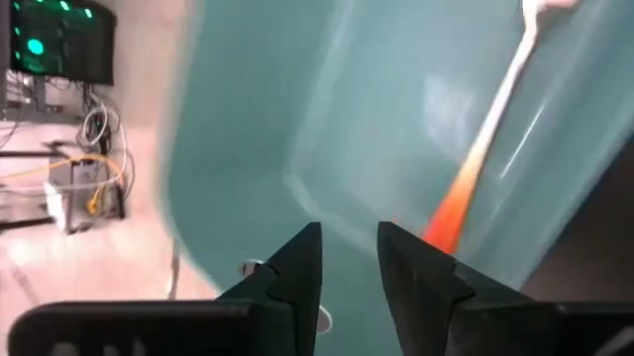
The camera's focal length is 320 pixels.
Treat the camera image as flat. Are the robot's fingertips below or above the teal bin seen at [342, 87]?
Below
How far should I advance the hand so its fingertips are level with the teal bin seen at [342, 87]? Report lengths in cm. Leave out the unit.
9.5
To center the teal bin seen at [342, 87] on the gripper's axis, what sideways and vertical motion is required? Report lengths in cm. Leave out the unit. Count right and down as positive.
0.2, -4.3
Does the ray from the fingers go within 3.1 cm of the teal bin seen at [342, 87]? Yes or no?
No
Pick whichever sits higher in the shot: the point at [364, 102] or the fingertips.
The point at [364, 102]
